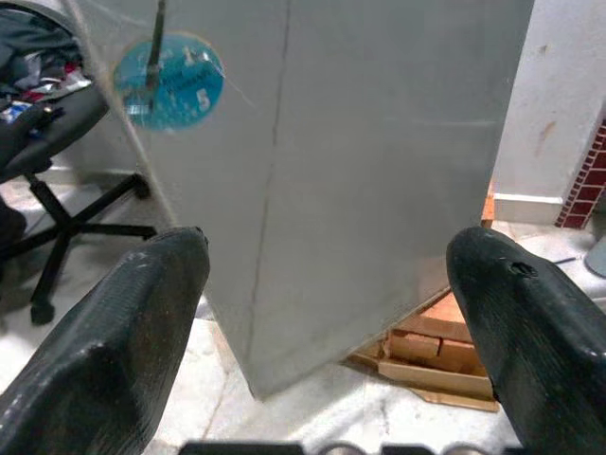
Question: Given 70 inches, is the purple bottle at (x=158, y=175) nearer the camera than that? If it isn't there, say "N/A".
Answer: N/A

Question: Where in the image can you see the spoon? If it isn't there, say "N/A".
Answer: N/A

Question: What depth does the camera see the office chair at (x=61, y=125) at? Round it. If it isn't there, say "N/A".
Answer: 37 inches

